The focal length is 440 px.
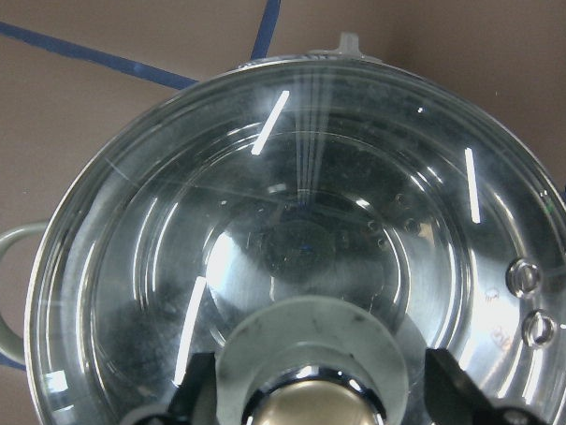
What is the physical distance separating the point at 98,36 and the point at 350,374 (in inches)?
11.13

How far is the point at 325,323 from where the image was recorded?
14.9cm

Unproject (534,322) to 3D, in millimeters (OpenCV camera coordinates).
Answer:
(112, 49, 192)

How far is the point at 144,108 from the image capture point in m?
0.306

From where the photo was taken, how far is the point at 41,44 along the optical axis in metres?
0.303

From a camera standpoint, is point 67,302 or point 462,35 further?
point 462,35

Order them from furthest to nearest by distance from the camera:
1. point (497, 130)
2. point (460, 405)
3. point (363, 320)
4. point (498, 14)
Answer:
1. point (498, 14)
2. point (497, 130)
3. point (363, 320)
4. point (460, 405)

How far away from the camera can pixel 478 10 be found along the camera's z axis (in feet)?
0.968

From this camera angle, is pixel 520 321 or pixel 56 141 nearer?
pixel 520 321

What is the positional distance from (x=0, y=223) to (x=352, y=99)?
0.279 meters

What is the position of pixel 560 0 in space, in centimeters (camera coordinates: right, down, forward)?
(19.0, -14.5, 29.3)

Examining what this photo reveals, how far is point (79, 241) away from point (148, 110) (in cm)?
6.2

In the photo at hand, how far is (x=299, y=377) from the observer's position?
13.0cm

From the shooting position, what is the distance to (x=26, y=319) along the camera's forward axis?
18.0cm

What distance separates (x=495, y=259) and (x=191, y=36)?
238 millimetres

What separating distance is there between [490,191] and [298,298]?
0.098 m

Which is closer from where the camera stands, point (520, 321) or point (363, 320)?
point (363, 320)

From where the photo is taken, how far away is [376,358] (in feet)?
0.492

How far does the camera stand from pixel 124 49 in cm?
30.2

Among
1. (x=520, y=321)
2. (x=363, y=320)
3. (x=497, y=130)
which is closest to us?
(x=363, y=320)

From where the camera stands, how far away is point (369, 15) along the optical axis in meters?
0.297

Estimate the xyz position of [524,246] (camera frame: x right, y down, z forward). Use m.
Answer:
(0.105, 0.015, 0.188)

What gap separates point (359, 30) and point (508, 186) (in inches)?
6.65
